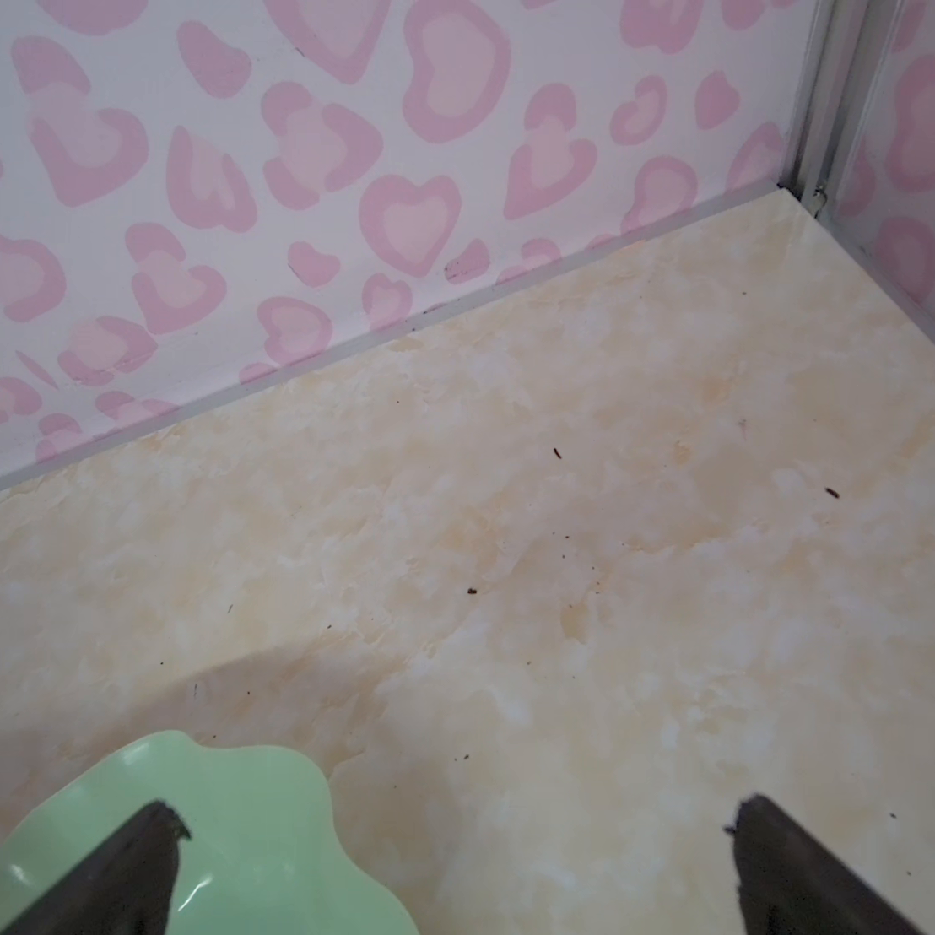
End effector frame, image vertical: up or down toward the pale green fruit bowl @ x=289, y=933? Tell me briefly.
Nudge it down.

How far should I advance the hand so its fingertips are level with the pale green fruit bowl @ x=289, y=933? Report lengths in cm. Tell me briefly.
Around 8.6cm forward.

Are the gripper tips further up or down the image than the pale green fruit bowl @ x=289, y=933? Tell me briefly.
The gripper tips are further up in the image.

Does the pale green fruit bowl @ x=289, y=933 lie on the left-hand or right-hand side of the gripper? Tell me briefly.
Left, that's it.

